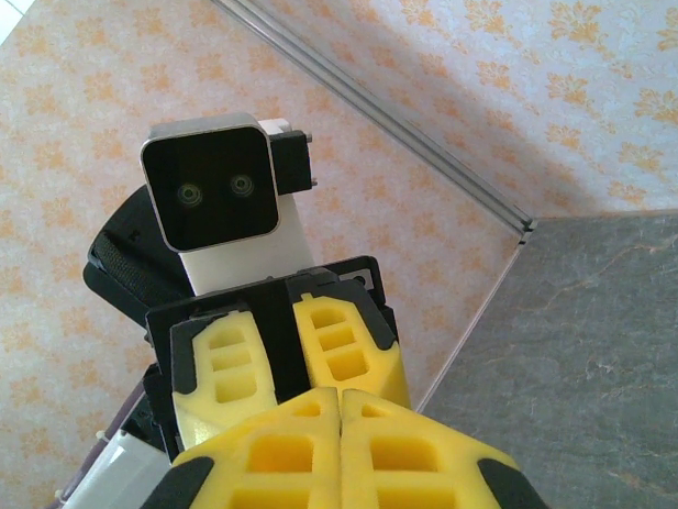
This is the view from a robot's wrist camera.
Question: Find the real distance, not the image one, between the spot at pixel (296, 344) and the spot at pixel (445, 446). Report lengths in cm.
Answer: 10.7 cm

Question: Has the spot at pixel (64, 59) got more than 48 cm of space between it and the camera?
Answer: Yes

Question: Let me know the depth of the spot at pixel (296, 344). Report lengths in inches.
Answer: 6.6 in

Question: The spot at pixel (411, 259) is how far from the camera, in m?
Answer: 0.846 m

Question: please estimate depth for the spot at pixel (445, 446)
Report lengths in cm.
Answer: 6.7 cm

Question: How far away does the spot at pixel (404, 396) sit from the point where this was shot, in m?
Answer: 0.119 m

